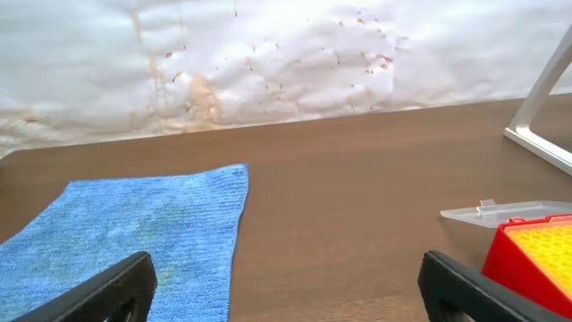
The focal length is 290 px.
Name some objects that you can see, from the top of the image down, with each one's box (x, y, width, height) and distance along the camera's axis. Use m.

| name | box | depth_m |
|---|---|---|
| white metal stand | [504, 27, 68, 148] | 0.459 |
| blue cloth | [0, 165, 248, 157] | 0.360 |
| red plastic box | [482, 215, 90, 104] | 0.221 |

